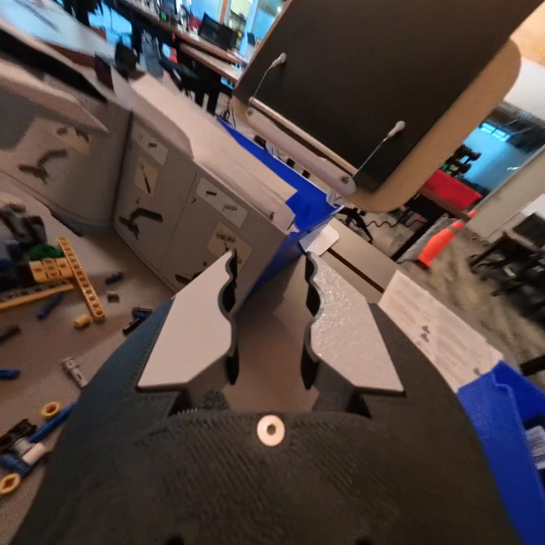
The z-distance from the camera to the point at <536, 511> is 13 centimeters.
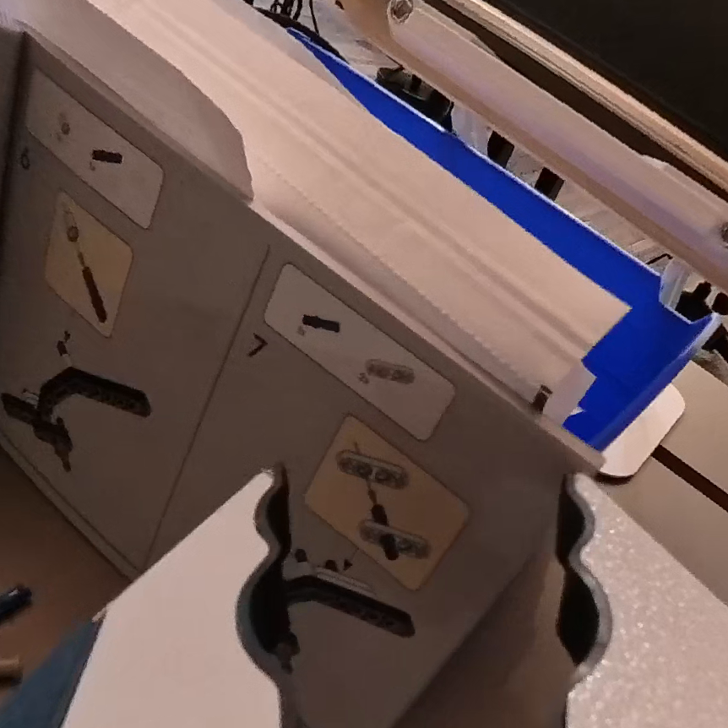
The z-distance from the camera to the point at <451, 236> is 17 centimeters.
